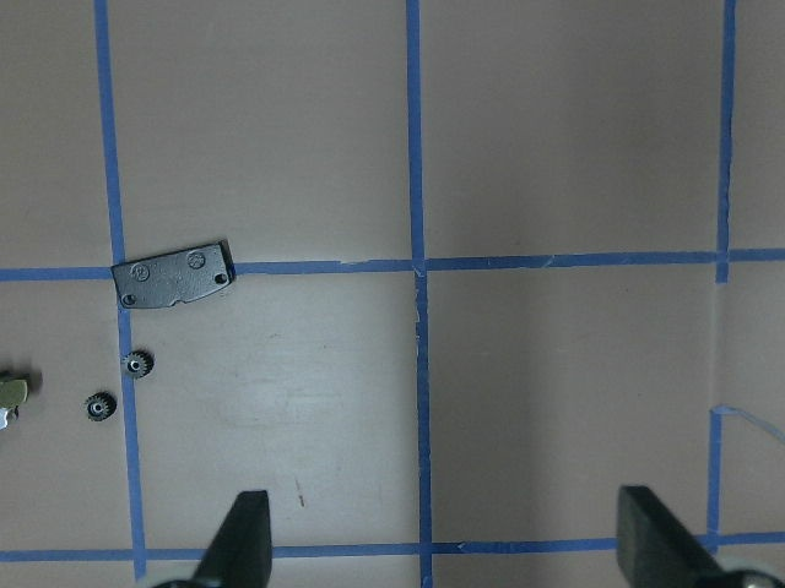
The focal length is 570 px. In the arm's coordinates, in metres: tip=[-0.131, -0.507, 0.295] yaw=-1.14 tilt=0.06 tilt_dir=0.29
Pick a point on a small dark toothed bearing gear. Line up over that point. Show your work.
Small dark toothed bearing gear: at (102, 404)
Spot straight below the gripper: (411, 347)
Error right in the image ≈ -0.250 m
Error up in the image ≈ -0.039 m
Image right, in the arm's axes = (cos(yaw), sin(yaw)) = (cos(-1.14), sin(-1.14)) = (0.418, -0.909)
Image up, in the arm's axes = (-sin(yaw), cos(yaw)) = (0.909, 0.418)
Move = error right × image right + error up × image up = -0.250 × (0.418, -0.909) + (-0.039) × (0.909, 0.418) = (-0.140, 0.211) m
Target = tip + move = (-0.131, -0.507) + (-0.140, 0.211) = (-0.271, -0.296) m
Length of the move = √((-0.140)² + 0.211²) = 0.253 m
Lined up before moving (within 0.02 m)? 0.253 ≥ 0.02, so no
